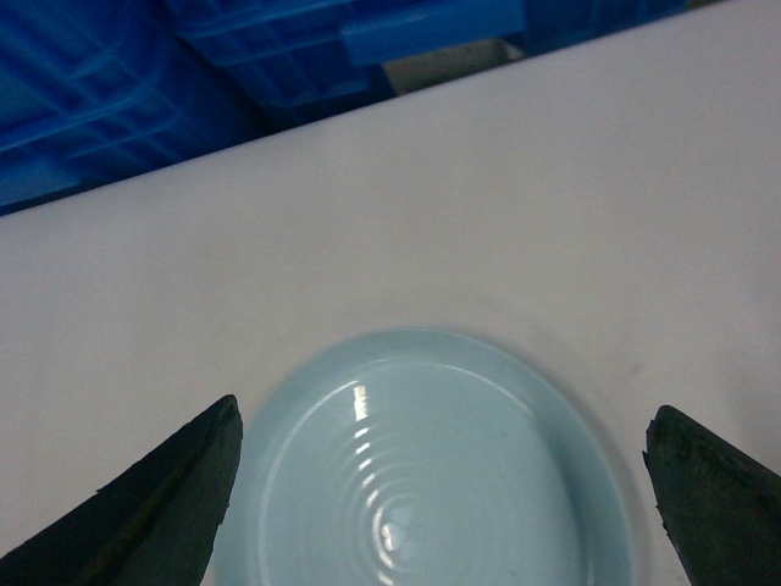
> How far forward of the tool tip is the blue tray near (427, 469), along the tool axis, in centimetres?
8.6
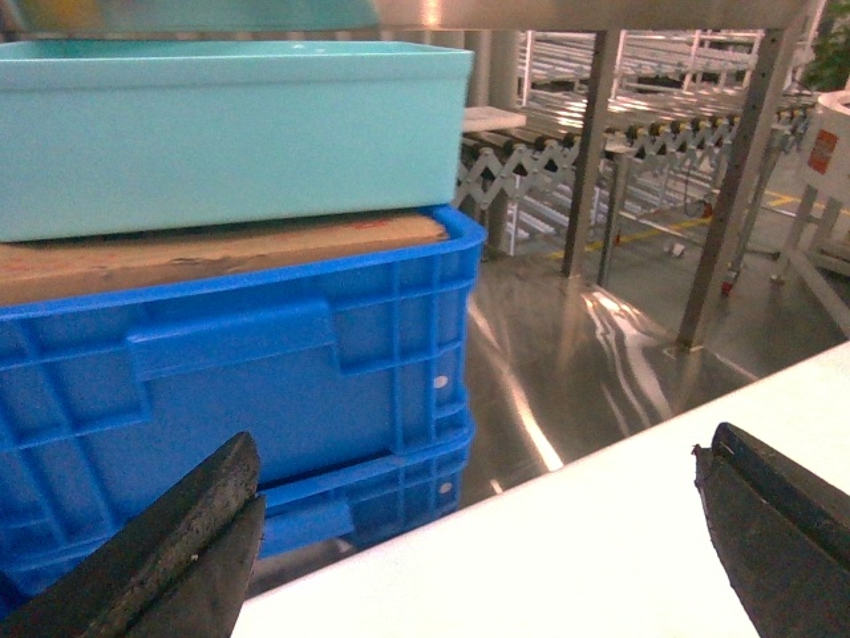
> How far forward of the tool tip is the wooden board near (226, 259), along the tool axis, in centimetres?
23.6
